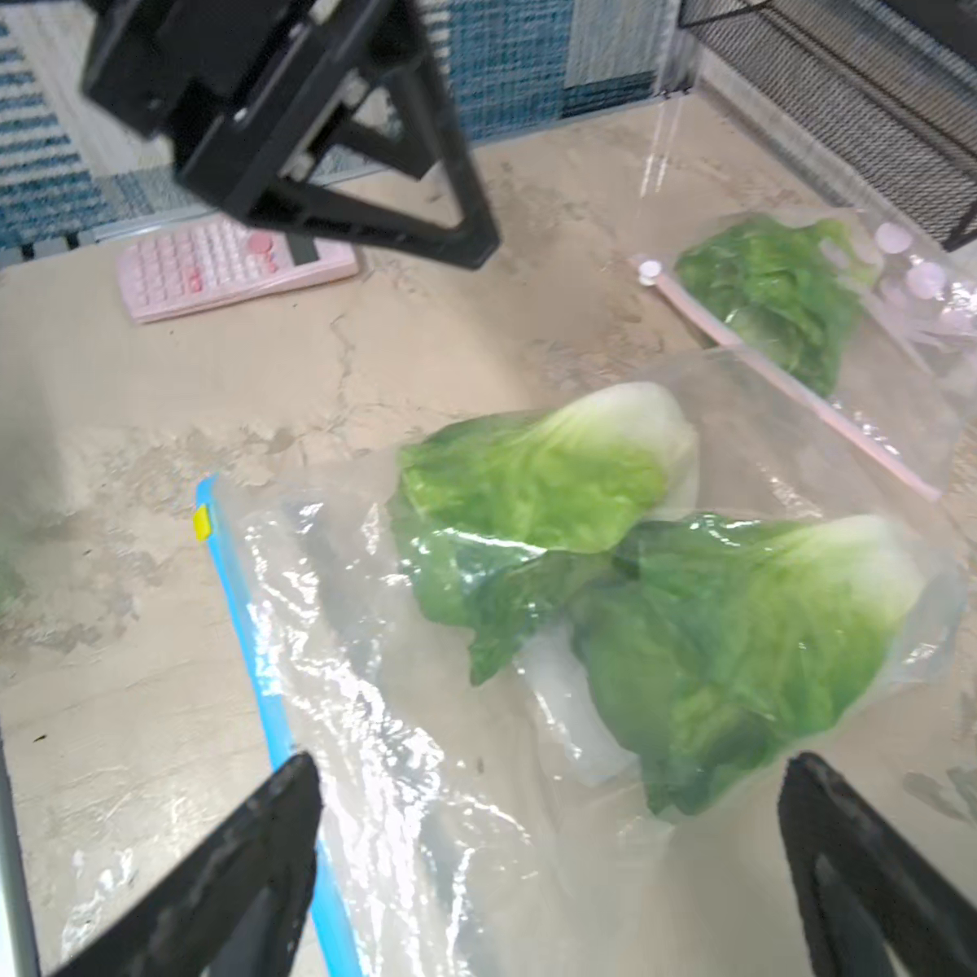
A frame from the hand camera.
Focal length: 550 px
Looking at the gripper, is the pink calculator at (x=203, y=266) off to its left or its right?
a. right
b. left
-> b
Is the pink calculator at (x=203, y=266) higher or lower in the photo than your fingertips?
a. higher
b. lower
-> a
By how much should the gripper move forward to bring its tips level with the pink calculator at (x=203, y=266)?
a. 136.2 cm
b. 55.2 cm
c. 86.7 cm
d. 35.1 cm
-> d
